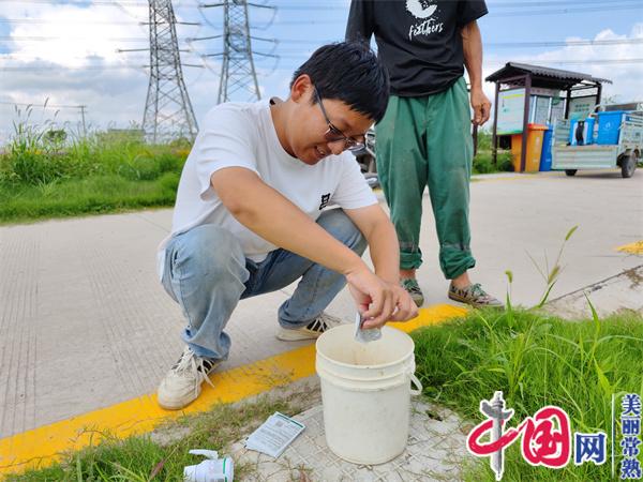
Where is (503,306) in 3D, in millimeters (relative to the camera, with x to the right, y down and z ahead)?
(846, 307, 2121)

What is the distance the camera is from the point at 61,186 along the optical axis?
5.32 metres

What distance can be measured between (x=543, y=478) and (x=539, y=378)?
342 millimetres

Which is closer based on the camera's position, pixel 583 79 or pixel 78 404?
pixel 78 404

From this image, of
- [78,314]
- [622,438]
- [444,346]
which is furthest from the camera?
[78,314]

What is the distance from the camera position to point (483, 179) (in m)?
7.94

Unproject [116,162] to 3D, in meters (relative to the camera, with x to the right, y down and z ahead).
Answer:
(-2.88, -1.10, 6.39)

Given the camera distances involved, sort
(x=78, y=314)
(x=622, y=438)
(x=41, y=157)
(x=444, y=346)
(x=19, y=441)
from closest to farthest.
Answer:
(x=622, y=438) → (x=19, y=441) → (x=444, y=346) → (x=78, y=314) → (x=41, y=157)

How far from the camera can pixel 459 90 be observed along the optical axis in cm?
215

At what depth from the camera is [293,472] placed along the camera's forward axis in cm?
117

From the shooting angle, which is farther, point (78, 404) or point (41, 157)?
point (41, 157)

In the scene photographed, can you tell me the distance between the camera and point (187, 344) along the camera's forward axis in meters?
1.57

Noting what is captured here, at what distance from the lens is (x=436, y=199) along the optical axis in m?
2.22

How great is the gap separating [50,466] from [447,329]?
1362 mm

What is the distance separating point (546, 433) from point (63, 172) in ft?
21.1

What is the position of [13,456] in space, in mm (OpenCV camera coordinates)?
(-844, 591, 1248)

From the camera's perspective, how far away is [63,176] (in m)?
5.84

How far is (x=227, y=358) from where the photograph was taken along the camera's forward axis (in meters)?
1.73

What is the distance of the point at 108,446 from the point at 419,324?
1289 millimetres

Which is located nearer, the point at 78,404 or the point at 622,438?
the point at 622,438

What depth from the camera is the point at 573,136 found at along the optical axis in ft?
27.6

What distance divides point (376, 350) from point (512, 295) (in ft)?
4.16

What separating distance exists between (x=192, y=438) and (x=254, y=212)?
66cm
